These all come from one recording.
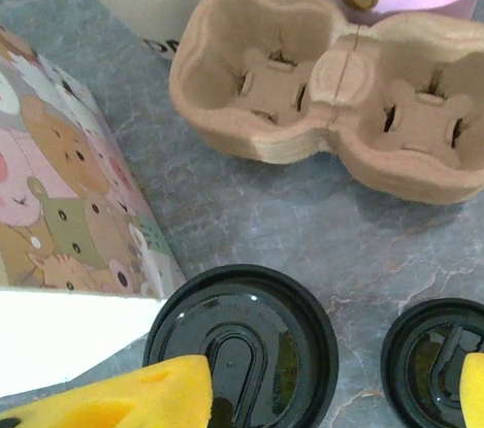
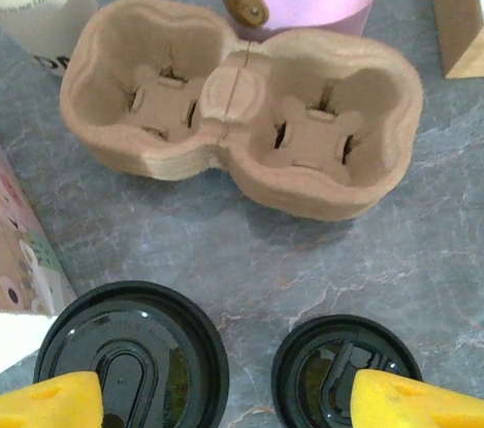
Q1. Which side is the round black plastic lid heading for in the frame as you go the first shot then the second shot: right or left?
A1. Left.

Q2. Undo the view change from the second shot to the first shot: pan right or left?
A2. Right.

